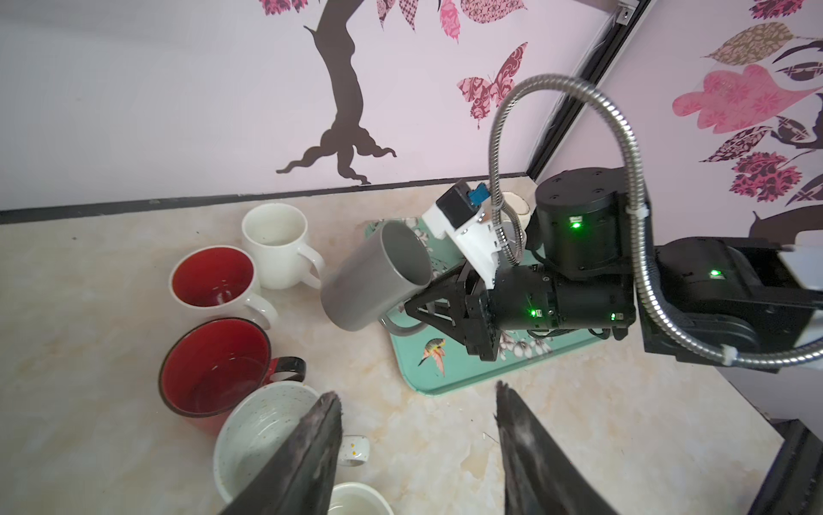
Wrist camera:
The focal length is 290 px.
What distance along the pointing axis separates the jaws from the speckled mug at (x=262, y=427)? 12.5cm.
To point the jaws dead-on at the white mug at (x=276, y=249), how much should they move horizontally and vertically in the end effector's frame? 17.6cm left, 8.0cm down.
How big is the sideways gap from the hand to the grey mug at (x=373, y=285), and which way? 4.1cm left.
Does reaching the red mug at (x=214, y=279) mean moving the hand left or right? Left.
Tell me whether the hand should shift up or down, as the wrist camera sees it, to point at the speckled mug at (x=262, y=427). Down.
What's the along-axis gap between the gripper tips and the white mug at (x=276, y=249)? 26.2cm.
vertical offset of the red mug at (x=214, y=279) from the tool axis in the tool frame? 11.1cm down.
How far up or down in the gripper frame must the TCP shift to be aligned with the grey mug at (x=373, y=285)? 7.4cm down.
